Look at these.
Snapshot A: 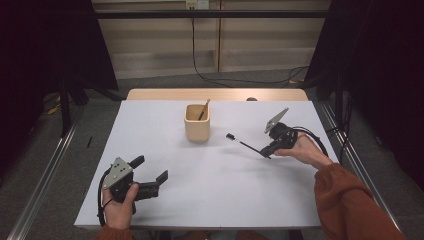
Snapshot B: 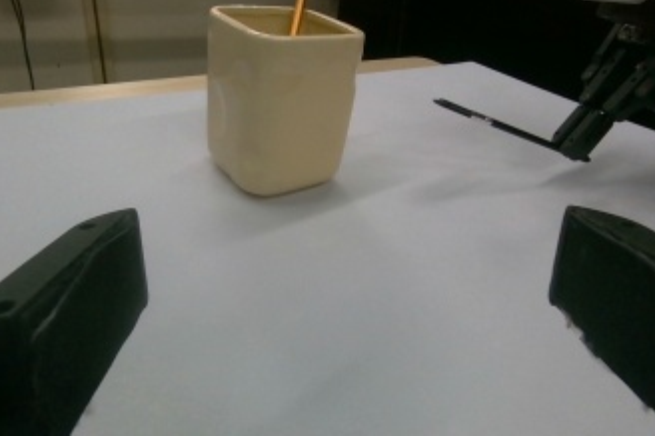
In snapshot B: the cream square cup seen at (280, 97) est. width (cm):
9.6
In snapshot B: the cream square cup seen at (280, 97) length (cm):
13.6
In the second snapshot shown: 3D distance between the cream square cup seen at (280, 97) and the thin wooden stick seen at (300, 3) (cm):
9.7
